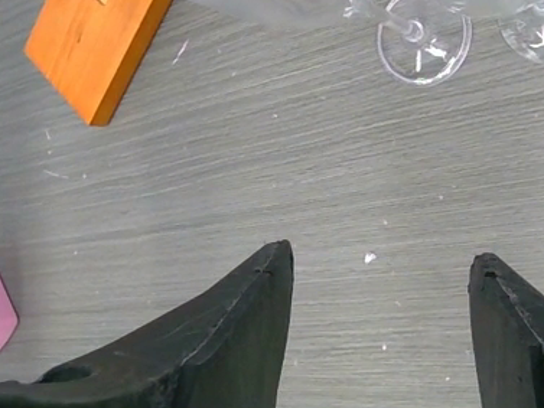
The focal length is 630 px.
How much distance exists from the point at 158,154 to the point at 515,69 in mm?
315

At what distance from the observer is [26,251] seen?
67.7 centimetres

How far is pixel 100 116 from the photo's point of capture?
0.58m

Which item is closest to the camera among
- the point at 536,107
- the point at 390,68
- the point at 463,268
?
the point at 536,107

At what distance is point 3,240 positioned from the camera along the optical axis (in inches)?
27.62

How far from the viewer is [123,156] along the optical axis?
585mm

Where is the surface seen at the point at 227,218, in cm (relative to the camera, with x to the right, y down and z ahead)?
(-3.3, 1.1, 51.3)

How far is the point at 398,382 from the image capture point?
42.3cm

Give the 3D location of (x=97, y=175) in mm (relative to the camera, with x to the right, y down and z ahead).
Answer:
(-155, -27, 608)

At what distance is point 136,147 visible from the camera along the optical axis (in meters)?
0.58

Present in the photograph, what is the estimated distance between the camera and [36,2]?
25.91 inches

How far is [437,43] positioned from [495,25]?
40 millimetres

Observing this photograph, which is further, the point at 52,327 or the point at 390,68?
the point at 52,327

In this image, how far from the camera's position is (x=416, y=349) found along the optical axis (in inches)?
16.29

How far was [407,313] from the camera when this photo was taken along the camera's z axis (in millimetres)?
417

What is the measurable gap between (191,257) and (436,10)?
0.28m

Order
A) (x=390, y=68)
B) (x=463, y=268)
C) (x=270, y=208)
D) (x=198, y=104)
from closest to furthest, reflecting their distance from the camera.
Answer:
(x=463, y=268), (x=390, y=68), (x=270, y=208), (x=198, y=104)

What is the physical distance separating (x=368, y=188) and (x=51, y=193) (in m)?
0.35

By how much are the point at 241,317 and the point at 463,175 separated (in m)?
0.32

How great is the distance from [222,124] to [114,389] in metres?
0.45

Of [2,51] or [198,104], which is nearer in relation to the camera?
[198,104]

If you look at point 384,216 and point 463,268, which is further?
point 384,216

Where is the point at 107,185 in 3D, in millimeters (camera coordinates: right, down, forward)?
(-144, -17, 600)
